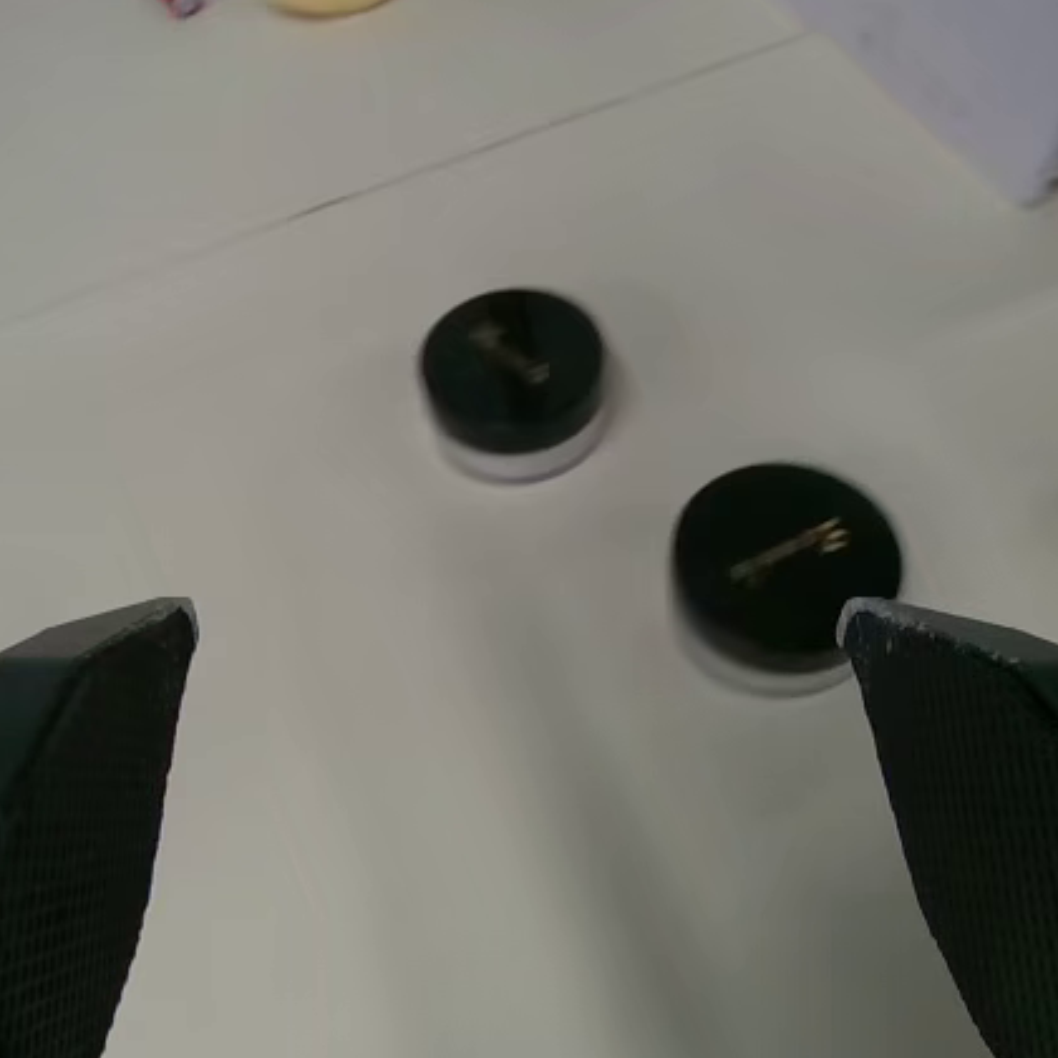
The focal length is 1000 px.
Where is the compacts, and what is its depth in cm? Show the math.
Position in the image: (510, 376)
Opposite edges: (515, 290), (515, 482)
Size in the image = 482 - 290 = 192 px
Physical size ≈ 5.6 cm
Distance = focal length · physical size / size in the image = 1000 · 5.6 / 192 = 29.2 cm
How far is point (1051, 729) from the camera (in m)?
0.069
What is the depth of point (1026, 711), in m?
0.071
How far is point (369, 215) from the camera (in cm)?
35.9
